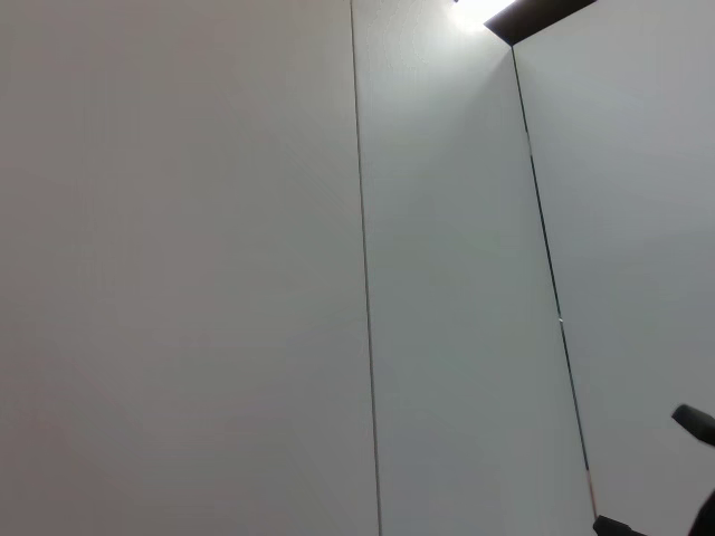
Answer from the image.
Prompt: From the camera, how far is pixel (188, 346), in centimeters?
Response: 50.1

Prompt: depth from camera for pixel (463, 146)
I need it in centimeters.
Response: 90.7

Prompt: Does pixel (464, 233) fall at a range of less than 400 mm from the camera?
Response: No

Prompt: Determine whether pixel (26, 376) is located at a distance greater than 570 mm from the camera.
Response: No

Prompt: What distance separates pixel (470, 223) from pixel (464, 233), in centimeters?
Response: 2.7

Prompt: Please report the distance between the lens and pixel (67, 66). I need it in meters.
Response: 0.471

